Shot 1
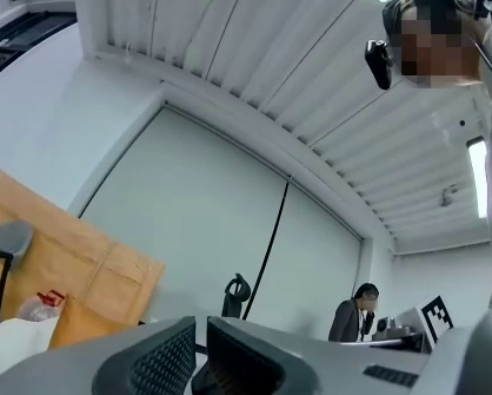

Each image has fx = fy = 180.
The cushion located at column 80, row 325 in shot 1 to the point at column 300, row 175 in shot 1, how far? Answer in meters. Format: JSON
{"estimate_m": 2.4}

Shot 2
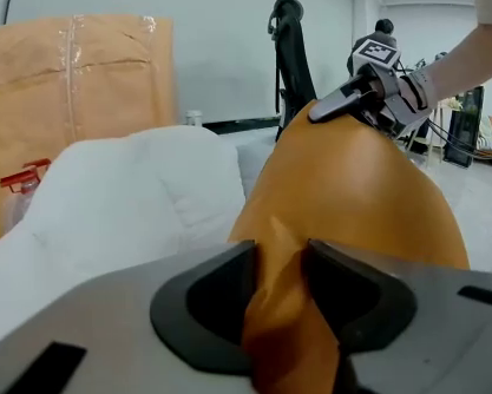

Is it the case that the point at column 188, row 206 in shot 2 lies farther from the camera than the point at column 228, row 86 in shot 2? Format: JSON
{"estimate": false}

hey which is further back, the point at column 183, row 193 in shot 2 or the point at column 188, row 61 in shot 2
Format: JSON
{"estimate": "point at column 188, row 61 in shot 2"}

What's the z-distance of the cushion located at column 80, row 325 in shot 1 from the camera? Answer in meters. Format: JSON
{"estimate_m": 0.3}

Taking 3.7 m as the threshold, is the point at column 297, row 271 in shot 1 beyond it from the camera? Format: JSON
{"estimate": false}

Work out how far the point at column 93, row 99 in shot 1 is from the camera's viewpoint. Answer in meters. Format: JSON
{"estimate_m": 1.3}

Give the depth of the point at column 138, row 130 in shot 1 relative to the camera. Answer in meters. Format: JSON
{"estimate_m": 1.5}

